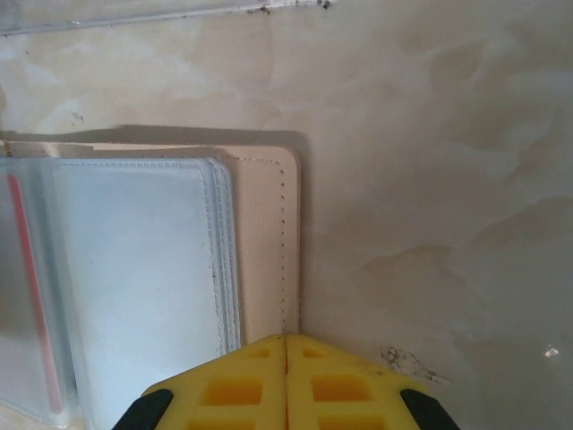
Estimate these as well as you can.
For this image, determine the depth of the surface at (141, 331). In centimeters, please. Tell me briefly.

The camera sees the surface at (141, 331) at a depth of 10.2 cm.

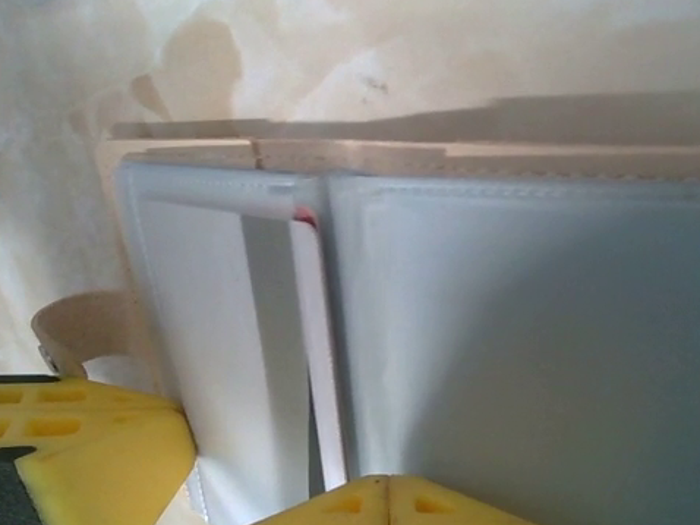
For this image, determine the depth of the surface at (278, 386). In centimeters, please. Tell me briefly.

The camera sees the surface at (278, 386) at a depth of 11.2 cm.

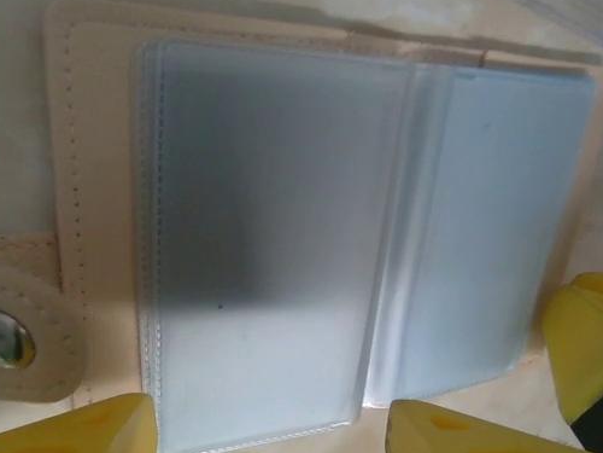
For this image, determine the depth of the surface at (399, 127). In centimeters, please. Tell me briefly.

The camera sees the surface at (399, 127) at a depth of 11.6 cm.

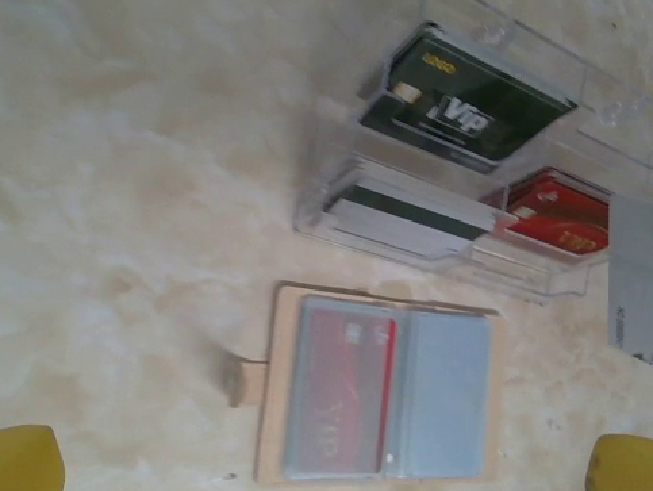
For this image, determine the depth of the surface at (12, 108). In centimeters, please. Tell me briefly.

The camera sees the surface at (12, 108) at a depth of 23.7 cm.

